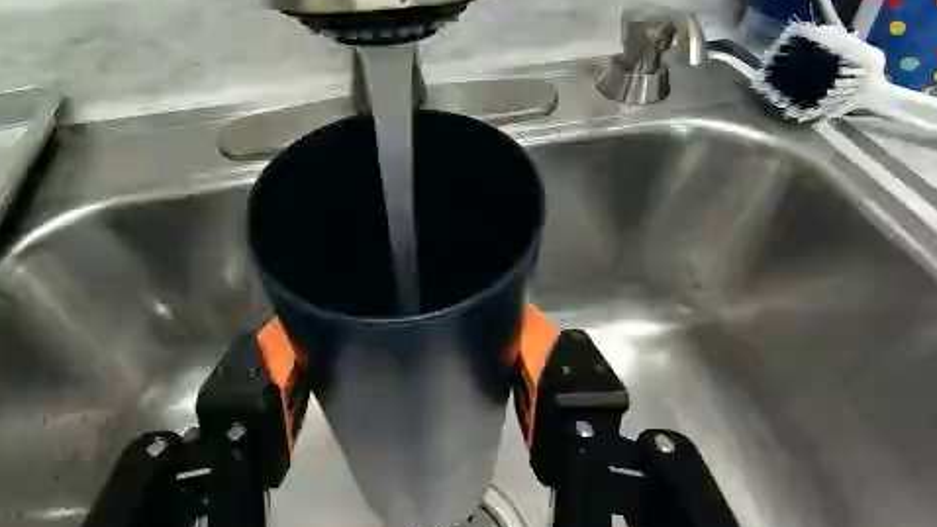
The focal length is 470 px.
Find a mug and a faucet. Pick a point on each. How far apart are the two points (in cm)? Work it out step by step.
Mug: at (908, 22), depth ≈ 29.7 cm
Faucet: at (634, 77), depth ≈ 35.3 cm
Difference in the image plane ≈ 16.0 cm
Depth difference = 35.3 - 29.7 = 5.6 cm
Straight-line distance = sqrt(difference in the image plane^2 + depth difference^2) = sqrt(16.0^2 + 5.6^2) = 17.0 cm
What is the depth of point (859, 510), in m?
0.282
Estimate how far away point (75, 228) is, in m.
0.309
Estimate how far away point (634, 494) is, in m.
0.113
